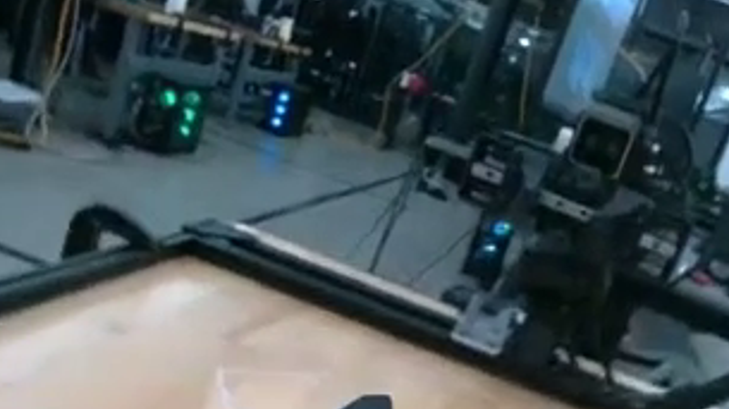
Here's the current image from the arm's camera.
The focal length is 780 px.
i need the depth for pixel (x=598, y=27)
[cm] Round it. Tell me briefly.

Measured from the camera, pixel (x=598, y=27) is 150 centimeters away.

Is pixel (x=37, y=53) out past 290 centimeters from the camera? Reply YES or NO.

YES

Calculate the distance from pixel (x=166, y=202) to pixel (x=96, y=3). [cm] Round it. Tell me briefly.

Going straight from pixel (x=166, y=202) to pixel (x=96, y=3) covers 106 centimeters.

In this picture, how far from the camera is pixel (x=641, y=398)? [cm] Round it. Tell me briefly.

The z-distance from the camera to pixel (x=641, y=398) is 73 centimeters.

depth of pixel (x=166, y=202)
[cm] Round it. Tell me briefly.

Pixel (x=166, y=202) lies at roughly 349 centimeters from the camera.

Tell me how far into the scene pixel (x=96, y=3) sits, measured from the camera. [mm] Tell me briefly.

From the viewpoint of this photo, pixel (x=96, y=3) is 3903 millimeters away.

